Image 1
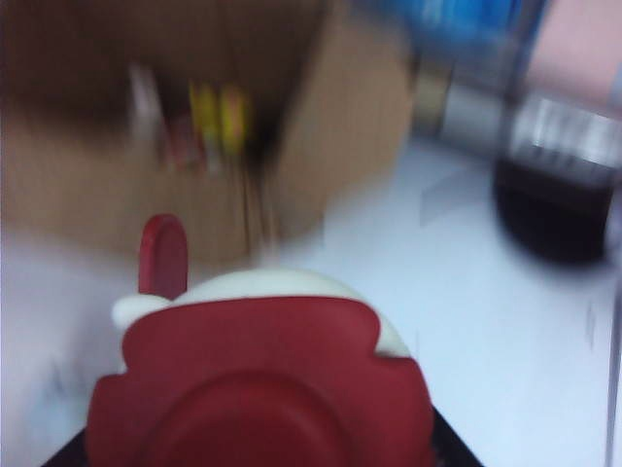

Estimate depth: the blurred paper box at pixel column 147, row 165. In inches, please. 9.2 inches
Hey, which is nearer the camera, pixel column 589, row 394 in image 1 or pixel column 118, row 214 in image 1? Pixel column 118, row 214 in image 1
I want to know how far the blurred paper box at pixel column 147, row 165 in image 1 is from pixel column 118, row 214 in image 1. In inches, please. 1.2 inches
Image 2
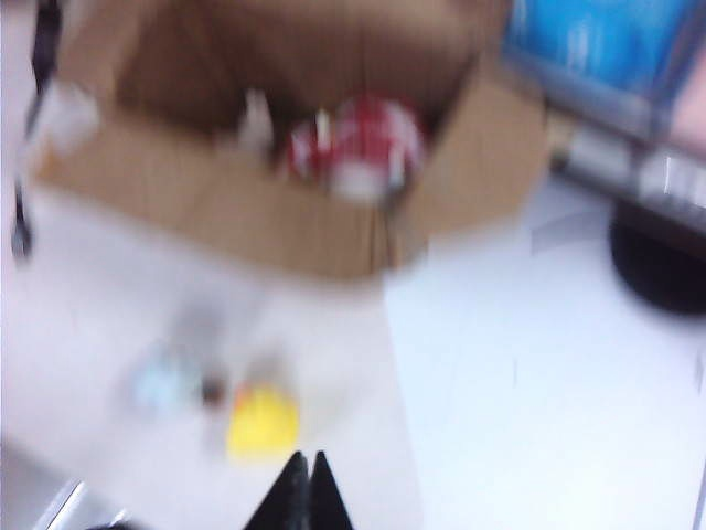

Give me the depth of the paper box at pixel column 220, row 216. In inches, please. 10.3 inches
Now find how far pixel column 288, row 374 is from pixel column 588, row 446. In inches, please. 8.2 inches
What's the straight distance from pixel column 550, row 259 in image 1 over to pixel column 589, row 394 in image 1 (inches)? 4.1 inches
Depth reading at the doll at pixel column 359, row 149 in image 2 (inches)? 11.4 inches
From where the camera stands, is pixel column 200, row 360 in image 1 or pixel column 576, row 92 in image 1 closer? Pixel column 200, row 360 in image 1
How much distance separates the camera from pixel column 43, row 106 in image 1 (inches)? 11.6 inches
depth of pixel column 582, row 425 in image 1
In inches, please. 12.2 inches
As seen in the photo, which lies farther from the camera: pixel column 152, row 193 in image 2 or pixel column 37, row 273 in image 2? Pixel column 37, row 273 in image 2
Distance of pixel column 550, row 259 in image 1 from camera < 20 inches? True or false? True
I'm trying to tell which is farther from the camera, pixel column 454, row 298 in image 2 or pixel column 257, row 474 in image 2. Pixel column 454, row 298 in image 2
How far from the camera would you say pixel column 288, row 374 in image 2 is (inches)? 13.9 inches
